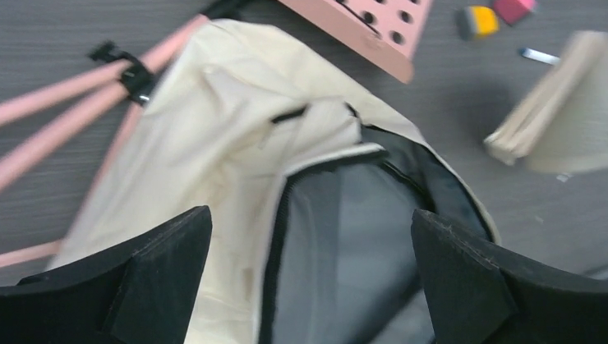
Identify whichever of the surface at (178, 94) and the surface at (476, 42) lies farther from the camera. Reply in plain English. Probably the surface at (476, 42).
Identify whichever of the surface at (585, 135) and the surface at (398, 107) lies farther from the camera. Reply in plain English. Probably the surface at (398, 107).
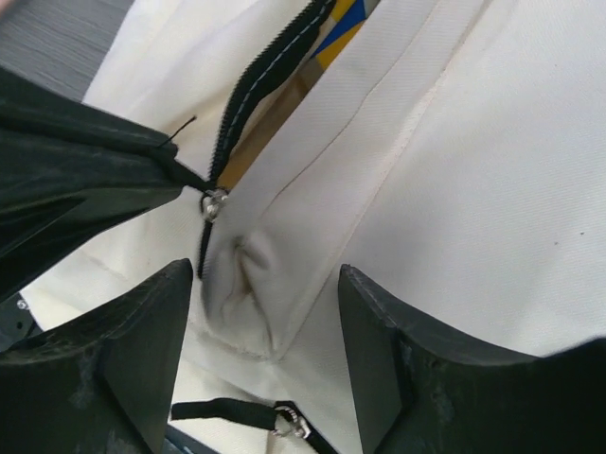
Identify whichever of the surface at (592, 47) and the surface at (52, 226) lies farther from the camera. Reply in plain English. Probably the surface at (592, 47).
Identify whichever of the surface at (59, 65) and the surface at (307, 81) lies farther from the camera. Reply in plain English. Probably the surface at (59, 65).
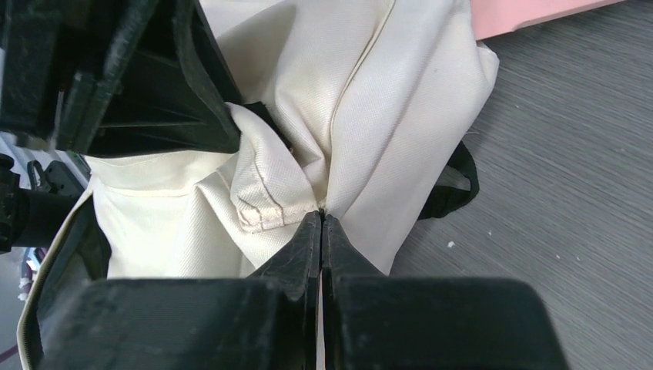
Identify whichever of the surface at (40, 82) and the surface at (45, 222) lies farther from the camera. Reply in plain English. Probably the surface at (45, 222).
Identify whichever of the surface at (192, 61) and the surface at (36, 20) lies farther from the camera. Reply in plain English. Probably the surface at (192, 61).
